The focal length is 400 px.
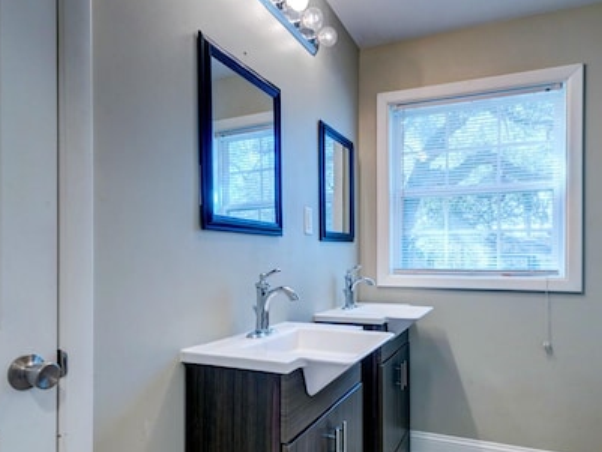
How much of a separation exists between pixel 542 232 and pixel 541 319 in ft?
1.61

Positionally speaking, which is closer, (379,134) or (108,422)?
(108,422)

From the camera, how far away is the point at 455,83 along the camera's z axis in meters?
2.40

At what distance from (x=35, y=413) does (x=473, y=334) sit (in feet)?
6.92

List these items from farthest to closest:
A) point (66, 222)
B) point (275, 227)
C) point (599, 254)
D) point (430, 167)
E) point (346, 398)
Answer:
point (430, 167)
point (599, 254)
point (275, 227)
point (346, 398)
point (66, 222)

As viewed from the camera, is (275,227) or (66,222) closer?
(66,222)

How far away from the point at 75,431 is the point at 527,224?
2.26 m

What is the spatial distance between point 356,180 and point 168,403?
181cm

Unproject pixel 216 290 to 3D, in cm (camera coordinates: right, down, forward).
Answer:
(-27, 22, 137)

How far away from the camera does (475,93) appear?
2.36m

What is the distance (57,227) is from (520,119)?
7.63 feet

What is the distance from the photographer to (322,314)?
1.98 metres

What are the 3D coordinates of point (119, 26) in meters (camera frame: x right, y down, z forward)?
(-0.45, -0.49, 1.11)

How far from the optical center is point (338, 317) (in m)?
1.90

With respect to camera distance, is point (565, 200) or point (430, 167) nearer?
point (565, 200)

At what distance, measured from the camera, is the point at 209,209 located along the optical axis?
52.4 inches

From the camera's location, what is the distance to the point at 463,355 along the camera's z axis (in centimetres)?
226

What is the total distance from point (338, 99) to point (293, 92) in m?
0.55

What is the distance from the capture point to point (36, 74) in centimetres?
90

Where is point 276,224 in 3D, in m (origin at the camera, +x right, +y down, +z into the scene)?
(-0.09, 0.00, 1.68)

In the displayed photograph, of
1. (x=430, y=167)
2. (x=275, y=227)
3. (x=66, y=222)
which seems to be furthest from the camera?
(x=430, y=167)

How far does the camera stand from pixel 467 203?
237cm

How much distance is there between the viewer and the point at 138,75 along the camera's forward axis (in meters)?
1.15
